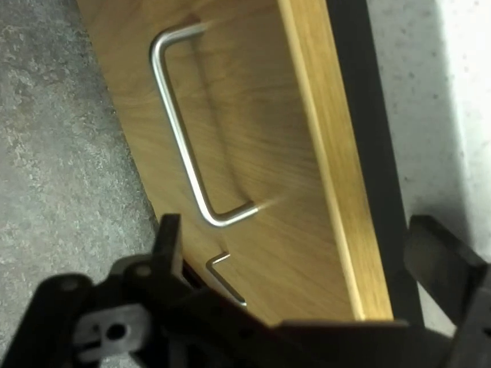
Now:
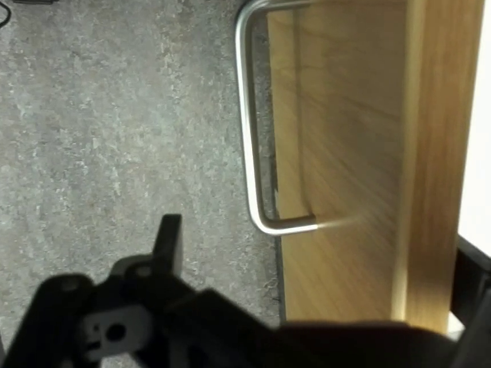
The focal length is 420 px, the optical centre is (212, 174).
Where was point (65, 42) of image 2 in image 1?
out of view
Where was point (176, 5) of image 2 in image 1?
[15, 97]
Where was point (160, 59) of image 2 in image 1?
[10, 152]
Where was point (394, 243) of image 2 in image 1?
moved
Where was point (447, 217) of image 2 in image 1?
moved
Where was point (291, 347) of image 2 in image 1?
on the gripper
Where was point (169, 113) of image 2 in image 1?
[35, 203]
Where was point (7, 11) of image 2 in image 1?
out of view
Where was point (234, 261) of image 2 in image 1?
hidden
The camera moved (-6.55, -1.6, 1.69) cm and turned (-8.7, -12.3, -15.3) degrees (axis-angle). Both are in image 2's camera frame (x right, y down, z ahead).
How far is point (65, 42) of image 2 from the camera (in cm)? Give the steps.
In image 1: out of view, so can't triangulate
Depth ≈ 80.5 cm
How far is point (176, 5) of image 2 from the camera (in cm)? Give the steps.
In image 1: (15, 97)
Lens distortion: small
Without the rotation = (15, 97) rotated by (8.7, 12.3, 15.3) degrees = (143, 0)
Shift in x = 143 − 176 = -33 px
Pixels from centre = 143 − 212 = -69 px
Depth = (focal length × move right − pixels from centre × move ahead) ÷ shift = (420 × (-6.55) − (-69) × 1.69) ÷ (-33) = (-2751 − (-116.61)) ÷ (-33) = -2634.39 ÷ (-33) = 79.8 cm
